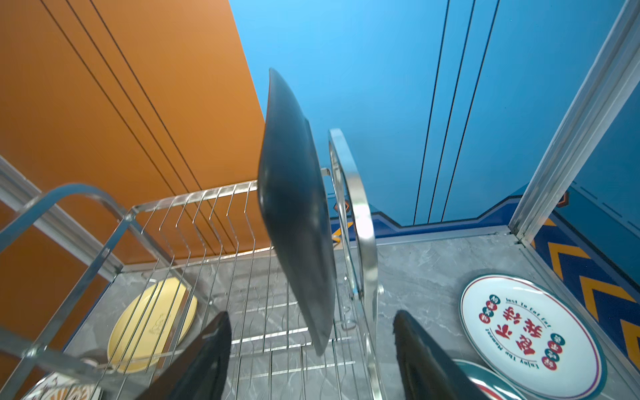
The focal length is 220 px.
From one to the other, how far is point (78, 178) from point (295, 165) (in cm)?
69.8

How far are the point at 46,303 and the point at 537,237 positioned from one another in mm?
1243

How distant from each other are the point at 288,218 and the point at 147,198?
627 millimetres

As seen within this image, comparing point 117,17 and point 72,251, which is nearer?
point 117,17

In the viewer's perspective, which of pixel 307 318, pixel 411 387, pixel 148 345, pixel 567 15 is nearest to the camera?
pixel 411 387

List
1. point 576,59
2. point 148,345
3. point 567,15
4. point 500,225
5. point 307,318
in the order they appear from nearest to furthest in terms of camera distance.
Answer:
1. point 307,318
2. point 567,15
3. point 576,59
4. point 148,345
5. point 500,225

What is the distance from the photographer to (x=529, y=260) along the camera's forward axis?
51.6 cm

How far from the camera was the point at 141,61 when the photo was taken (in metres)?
0.384

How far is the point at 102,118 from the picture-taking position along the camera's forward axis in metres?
0.445

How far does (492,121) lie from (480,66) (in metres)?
0.114

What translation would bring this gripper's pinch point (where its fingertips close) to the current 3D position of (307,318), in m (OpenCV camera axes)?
(-0.002, 0.022, 0.045)

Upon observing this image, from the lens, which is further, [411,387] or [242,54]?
[242,54]

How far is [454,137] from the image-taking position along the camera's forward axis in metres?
0.462

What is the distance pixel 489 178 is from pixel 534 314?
0.874ft

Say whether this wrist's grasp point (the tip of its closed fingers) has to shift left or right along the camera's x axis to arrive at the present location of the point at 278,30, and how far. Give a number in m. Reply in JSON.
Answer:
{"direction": "left", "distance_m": 0.052}

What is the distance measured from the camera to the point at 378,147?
47.7 cm

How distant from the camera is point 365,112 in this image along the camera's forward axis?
0.433 meters

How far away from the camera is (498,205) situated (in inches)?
22.46

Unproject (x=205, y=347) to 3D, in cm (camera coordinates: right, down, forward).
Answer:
(-3.5, 4.7, 7.4)

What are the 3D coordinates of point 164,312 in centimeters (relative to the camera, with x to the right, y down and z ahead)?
(-37.2, 28.1, 56.6)

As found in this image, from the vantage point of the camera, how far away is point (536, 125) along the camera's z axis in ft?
1.450

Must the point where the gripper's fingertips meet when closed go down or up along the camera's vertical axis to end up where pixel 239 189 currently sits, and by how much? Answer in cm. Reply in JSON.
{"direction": "up", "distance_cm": 5.7}

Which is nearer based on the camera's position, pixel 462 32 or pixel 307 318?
pixel 307 318

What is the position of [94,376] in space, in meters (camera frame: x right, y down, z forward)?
(-0.241, 0.190, 0.248)

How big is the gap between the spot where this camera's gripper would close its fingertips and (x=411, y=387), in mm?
42

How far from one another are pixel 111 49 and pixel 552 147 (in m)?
0.844

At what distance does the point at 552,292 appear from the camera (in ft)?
1.525
